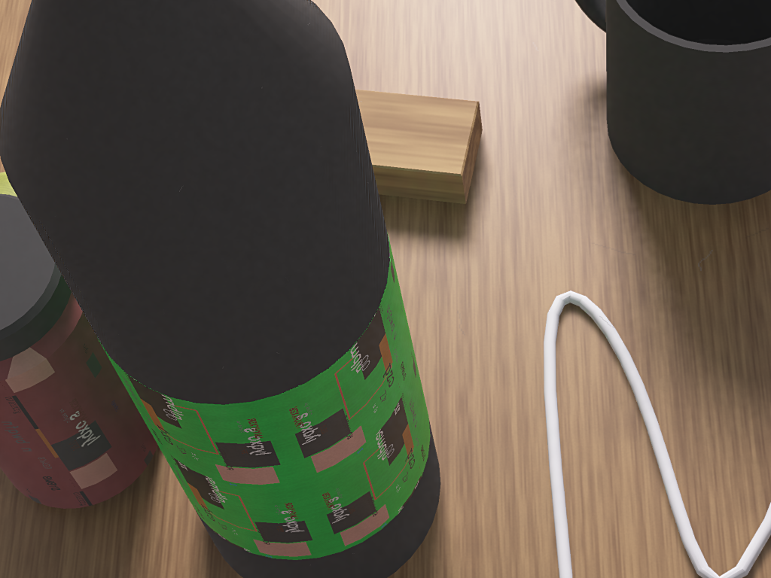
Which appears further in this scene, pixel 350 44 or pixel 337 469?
pixel 350 44

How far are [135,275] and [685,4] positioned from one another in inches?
13.50

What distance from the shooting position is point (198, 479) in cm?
49.3

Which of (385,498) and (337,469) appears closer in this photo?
(337,469)

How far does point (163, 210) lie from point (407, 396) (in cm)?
15.6

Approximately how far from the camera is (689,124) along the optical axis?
59.1cm

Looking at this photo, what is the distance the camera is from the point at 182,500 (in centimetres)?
59.5

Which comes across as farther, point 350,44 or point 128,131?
point 350,44

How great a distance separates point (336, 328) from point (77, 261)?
2.97 inches

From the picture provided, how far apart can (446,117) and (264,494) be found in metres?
0.213

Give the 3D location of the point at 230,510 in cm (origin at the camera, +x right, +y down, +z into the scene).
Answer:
(-4.9, 7.0, 50.7)

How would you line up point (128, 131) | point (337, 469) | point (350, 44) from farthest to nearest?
point (350, 44)
point (337, 469)
point (128, 131)

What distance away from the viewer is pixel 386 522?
1.758 ft

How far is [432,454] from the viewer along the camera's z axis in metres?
0.560

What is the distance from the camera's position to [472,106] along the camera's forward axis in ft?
2.117

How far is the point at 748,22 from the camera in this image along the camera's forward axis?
0.654 meters

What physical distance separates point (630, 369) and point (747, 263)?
0.066 metres

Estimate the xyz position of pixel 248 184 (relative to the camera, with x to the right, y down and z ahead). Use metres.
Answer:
(-0.031, -0.024, 0.366)

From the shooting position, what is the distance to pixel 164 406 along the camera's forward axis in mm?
448

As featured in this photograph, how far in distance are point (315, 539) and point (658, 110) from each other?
0.673ft

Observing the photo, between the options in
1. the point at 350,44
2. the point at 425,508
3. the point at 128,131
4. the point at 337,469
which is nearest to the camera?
the point at 128,131

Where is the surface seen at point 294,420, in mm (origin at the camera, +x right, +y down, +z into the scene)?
(-26, 37, 451)

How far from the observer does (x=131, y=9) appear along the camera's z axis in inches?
13.39
